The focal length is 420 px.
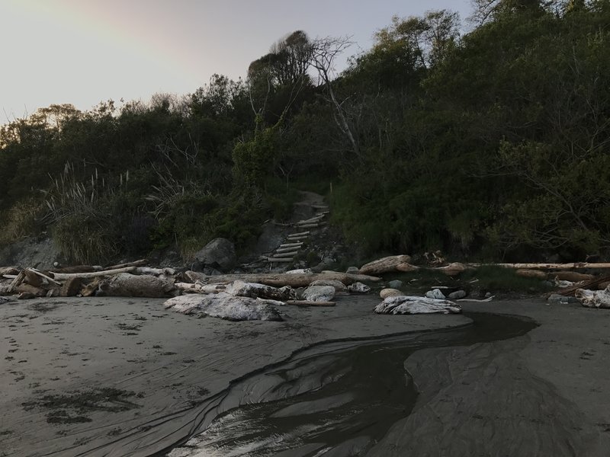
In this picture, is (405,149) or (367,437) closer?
(367,437)

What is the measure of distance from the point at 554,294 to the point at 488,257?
3.97m

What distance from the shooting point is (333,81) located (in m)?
25.4

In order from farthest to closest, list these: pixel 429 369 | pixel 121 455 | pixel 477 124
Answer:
pixel 477 124 > pixel 429 369 > pixel 121 455

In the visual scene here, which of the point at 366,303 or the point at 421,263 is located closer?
the point at 366,303

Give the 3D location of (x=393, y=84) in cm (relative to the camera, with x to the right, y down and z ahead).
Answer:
(525, -857, 2520)

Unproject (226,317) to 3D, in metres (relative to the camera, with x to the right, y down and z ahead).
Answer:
(-1.14, 1.31, 6.18)

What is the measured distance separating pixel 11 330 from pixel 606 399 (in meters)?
6.14

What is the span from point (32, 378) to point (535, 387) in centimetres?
400

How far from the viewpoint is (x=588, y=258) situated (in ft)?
35.1

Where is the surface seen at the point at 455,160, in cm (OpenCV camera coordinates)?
(476, -216, 1337)

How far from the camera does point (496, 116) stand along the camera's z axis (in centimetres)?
1174

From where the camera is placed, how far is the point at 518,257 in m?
12.3

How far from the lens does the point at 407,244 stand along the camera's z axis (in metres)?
13.6

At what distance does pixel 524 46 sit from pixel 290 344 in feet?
45.4

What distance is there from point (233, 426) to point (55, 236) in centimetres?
1865

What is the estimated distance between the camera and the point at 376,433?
103 inches

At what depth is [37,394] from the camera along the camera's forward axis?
307 cm

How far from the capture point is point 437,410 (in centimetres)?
292

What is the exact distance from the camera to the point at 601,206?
1048cm

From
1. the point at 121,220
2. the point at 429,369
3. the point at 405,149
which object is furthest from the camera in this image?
the point at 121,220

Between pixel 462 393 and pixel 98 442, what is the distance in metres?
2.54

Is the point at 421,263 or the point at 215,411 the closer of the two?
the point at 215,411
